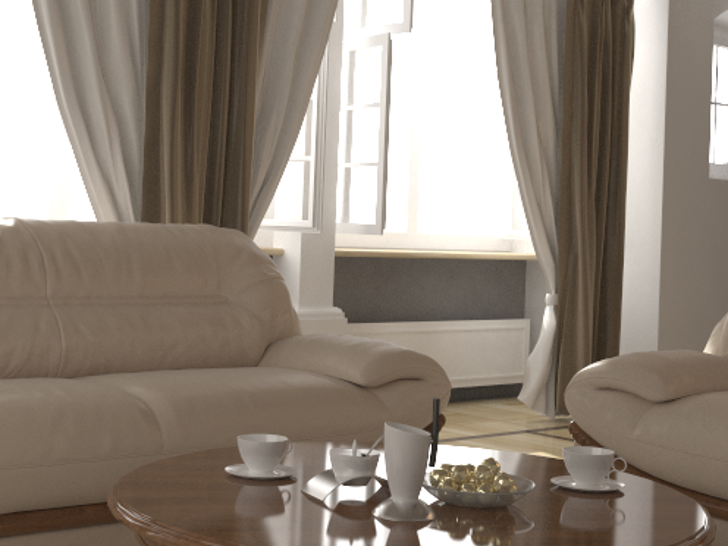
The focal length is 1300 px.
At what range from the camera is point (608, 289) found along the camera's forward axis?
6.59 m

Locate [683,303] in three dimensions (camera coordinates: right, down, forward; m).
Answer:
(1.67, 0.15, 6.86)

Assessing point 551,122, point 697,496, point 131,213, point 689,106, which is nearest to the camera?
point 697,496

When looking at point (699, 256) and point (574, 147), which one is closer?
point (574, 147)

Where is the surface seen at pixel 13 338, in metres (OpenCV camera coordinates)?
(-0.96, 0.18, 3.56)

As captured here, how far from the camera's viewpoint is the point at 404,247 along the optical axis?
6886 mm

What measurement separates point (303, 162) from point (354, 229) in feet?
1.45

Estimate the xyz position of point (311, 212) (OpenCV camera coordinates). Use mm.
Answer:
(-225, -264, 5610)

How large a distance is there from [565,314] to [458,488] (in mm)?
3953

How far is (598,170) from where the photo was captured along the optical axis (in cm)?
656

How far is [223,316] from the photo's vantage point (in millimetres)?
4064

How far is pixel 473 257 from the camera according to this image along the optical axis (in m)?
6.73

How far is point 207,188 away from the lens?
4984 millimetres

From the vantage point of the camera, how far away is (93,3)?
4680 mm

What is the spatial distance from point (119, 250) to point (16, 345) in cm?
51

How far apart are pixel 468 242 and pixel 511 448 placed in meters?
1.88

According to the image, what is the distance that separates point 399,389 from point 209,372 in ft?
1.86

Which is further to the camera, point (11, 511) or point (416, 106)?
point (416, 106)

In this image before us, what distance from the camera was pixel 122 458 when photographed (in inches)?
126

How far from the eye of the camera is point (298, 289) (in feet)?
19.1

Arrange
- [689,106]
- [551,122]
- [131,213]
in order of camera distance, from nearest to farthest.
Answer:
[131,213] < [551,122] < [689,106]

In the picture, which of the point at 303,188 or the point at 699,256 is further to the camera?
the point at 699,256

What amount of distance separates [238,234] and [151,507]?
6.93 feet
